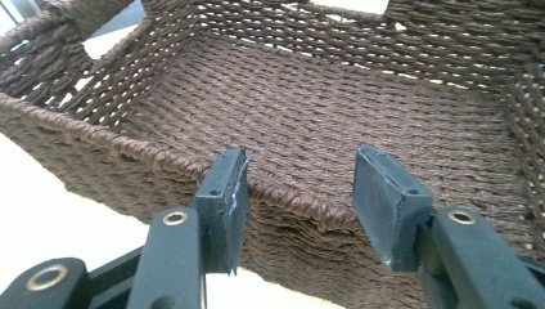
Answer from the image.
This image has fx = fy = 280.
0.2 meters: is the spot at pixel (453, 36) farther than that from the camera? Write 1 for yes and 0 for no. 1
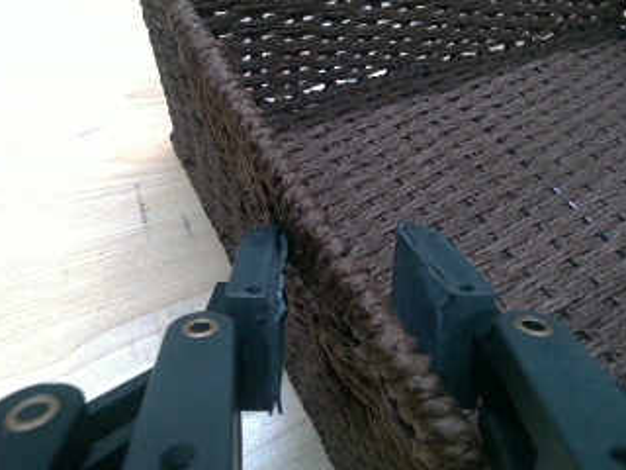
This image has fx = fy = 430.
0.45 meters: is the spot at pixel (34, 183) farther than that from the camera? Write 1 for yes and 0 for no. 0
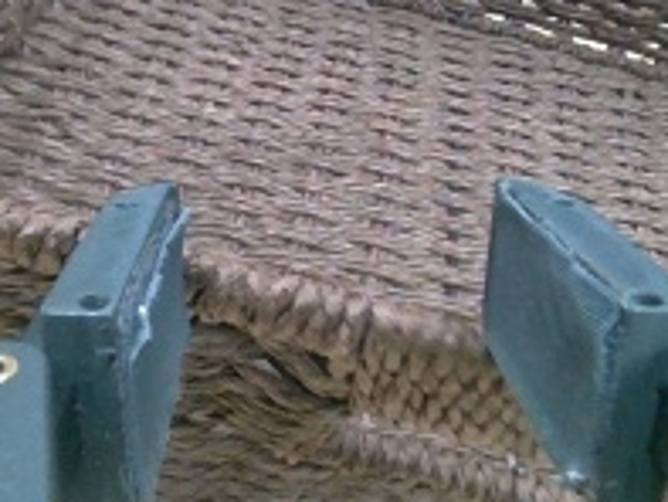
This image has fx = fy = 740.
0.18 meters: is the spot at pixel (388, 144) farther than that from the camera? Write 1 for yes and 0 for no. 1
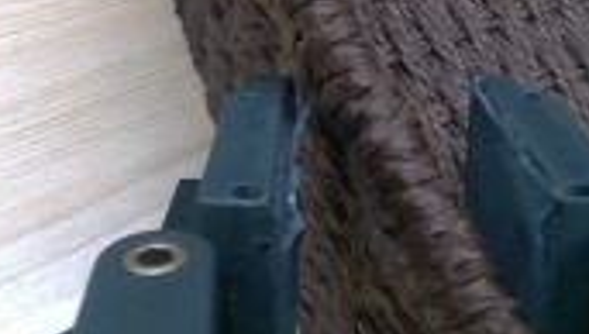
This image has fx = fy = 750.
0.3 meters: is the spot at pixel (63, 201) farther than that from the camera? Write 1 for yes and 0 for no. 0
